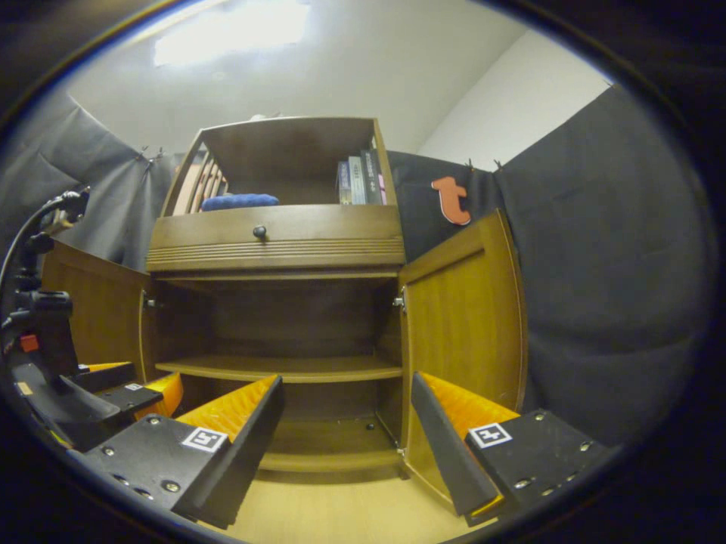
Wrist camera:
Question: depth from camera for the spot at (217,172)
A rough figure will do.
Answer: 29 in.

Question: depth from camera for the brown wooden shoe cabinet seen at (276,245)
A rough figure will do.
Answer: 17 in.

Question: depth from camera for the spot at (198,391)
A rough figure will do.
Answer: 19 in.

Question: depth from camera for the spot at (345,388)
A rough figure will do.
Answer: 30 in.

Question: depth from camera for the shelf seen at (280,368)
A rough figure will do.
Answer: 20 in.

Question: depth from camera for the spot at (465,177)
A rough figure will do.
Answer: 45 in.

